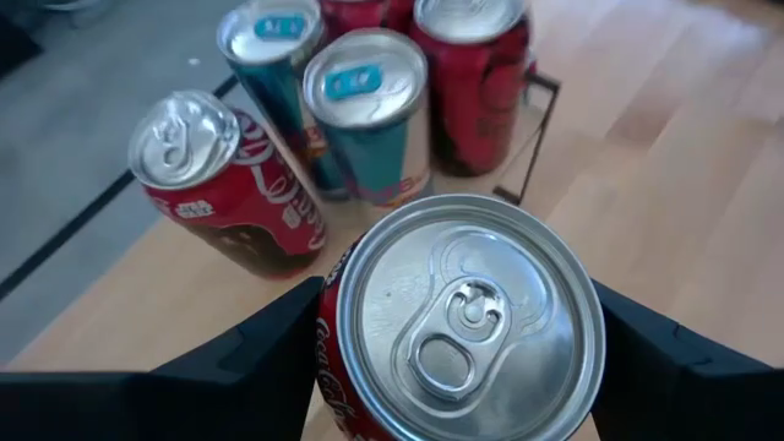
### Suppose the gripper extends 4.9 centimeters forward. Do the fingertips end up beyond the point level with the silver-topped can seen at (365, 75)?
No.

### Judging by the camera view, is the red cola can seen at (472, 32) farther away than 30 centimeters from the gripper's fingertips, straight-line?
No.

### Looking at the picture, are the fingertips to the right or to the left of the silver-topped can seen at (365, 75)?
Right.

